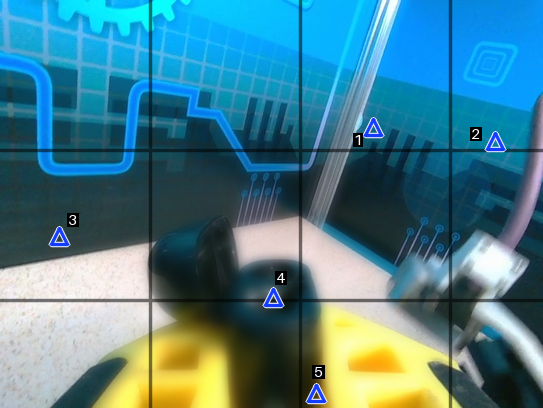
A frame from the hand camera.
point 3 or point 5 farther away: Point 3
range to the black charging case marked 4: 8 cm
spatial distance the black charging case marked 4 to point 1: 82 cm
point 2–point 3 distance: 81 cm
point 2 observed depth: 65 cm
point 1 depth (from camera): 83 cm
